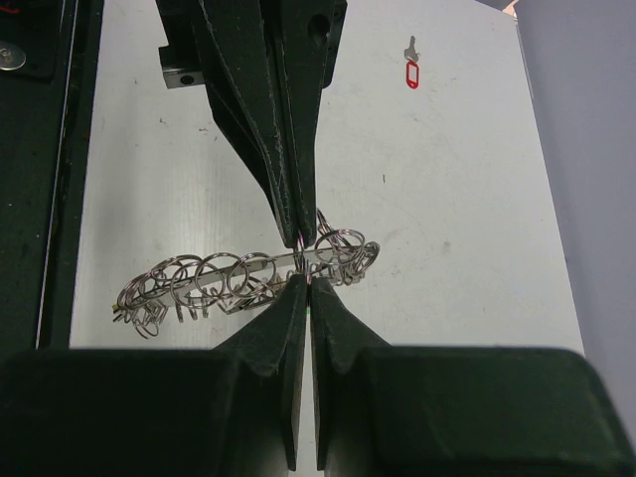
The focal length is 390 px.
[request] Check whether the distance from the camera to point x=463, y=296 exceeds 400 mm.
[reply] yes
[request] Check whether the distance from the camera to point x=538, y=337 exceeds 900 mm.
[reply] no
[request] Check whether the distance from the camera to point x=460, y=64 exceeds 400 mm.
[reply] yes
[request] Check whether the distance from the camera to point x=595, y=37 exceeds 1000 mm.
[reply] no
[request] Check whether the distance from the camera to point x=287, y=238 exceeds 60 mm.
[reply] yes
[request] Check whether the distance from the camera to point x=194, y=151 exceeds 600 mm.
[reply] no
